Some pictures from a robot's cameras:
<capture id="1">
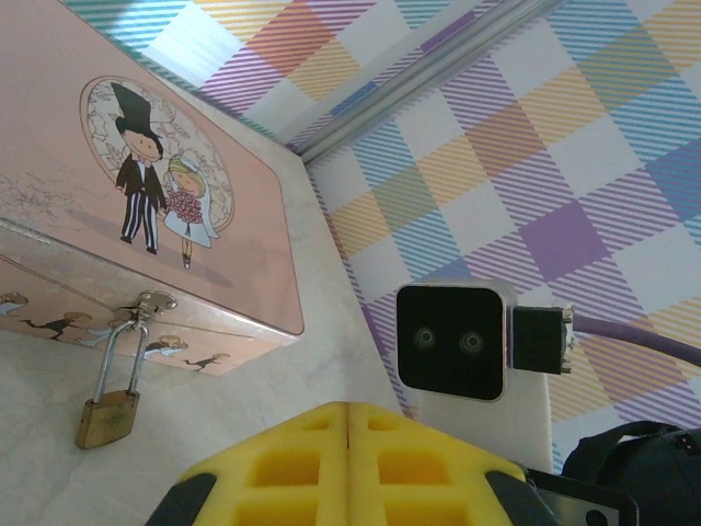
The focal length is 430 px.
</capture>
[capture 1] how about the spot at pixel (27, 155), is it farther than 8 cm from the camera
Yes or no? Yes
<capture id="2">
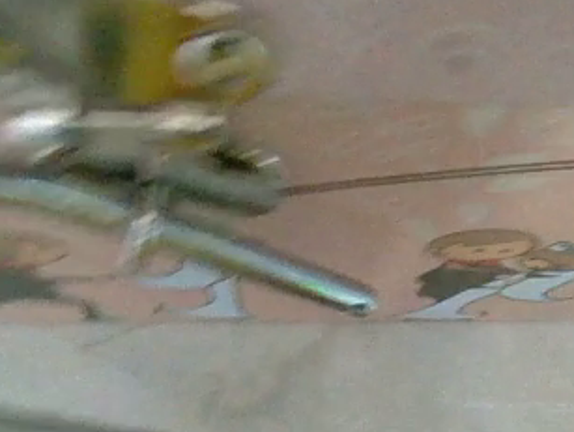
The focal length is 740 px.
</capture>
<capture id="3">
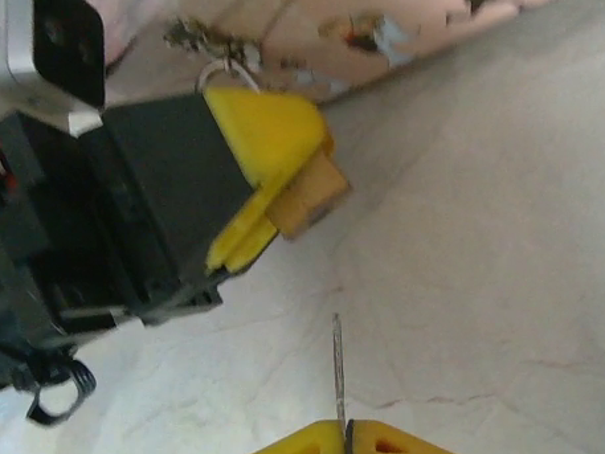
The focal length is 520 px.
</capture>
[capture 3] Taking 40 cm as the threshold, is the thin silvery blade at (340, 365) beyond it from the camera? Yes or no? No
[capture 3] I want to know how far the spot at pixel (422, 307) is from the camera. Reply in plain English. Seen from the camera, the spot at pixel (422, 307) lies at a depth of 19.1 cm.
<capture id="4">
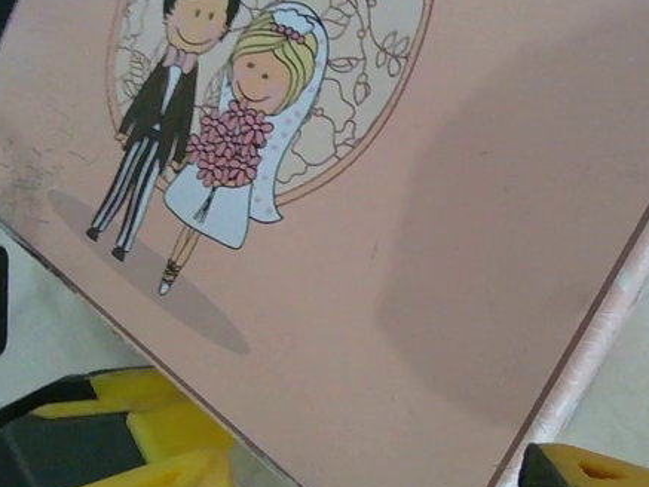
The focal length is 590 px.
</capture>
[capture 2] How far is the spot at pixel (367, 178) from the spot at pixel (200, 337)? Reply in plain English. Measured in 3D, the distance from the spot at pixel (367, 178) to the spot at pixel (200, 337) is 5.3 cm.
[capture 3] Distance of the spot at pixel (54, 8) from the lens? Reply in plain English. The range from the camera to the spot at pixel (54, 8) is 19.2 cm.
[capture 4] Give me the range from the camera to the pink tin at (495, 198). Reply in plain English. The range from the camera to the pink tin at (495, 198) is 12.7 cm.
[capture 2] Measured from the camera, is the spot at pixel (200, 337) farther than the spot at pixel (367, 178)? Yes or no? Yes
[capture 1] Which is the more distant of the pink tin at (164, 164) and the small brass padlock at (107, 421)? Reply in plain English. Of the pink tin at (164, 164) and the small brass padlock at (107, 421), the one sitting further away is the pink tin.
